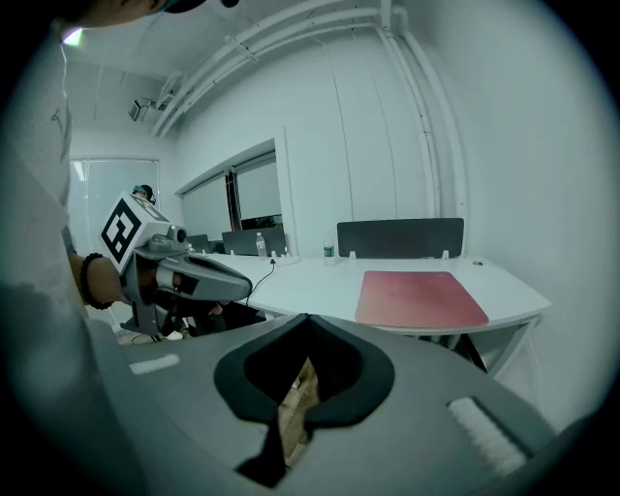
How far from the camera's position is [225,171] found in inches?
60.96

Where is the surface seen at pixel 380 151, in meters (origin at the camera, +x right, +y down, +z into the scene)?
(0.471, -0.627, 0.839)

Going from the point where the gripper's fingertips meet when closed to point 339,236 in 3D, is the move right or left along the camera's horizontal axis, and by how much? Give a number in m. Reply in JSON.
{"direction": "right", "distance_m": 0.200}

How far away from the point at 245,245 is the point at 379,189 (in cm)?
123.6

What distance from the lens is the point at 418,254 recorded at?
2.598 ft

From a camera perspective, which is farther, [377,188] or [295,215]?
[295,215]

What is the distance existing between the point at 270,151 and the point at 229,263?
44.69 inches

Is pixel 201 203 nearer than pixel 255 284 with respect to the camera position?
No

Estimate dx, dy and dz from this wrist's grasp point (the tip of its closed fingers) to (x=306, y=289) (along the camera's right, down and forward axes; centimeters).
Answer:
(-1.1, 15.3, 55.0)

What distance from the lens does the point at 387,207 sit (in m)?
0.915

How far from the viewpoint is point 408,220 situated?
0.768 m

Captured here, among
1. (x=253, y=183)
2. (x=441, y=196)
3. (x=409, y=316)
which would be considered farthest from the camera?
(x=253, y=183)

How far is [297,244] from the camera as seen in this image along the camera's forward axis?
1.223 m

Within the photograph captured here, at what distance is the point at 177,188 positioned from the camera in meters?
1.851

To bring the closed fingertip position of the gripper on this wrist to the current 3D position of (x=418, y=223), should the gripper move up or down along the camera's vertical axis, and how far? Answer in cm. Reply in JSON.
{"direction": "up", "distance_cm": 17.8}

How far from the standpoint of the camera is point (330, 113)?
2.888 feet

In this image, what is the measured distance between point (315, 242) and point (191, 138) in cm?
241.8

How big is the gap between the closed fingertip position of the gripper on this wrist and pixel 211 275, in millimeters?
109

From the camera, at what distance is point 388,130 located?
0.775 m

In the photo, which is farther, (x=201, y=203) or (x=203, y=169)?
(x=201, y=203)

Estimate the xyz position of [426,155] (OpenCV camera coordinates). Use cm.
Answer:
(70.7, -54.2, 67.1)

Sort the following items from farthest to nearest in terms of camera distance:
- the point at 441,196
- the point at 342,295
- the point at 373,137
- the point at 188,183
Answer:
the point at 188,183
the point at 373,137
the point at 441,196
the point at 342,295

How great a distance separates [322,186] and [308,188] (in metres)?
0.109

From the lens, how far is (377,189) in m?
0.910

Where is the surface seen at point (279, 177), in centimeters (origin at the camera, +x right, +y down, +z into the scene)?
(-25.4, -54.8, 112.9)

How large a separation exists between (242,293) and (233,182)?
5.879 ft

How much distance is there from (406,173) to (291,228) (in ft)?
3.076
